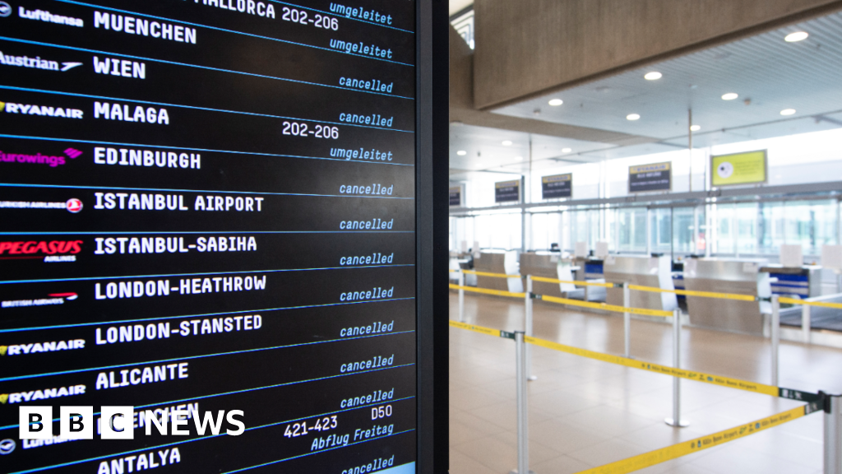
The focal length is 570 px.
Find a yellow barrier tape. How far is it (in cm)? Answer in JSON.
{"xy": [659, 369], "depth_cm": 365.4}
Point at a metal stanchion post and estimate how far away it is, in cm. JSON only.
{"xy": [676, 379], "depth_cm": 463.4}
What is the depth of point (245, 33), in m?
1.541
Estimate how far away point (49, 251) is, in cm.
137.9
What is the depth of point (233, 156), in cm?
153.0
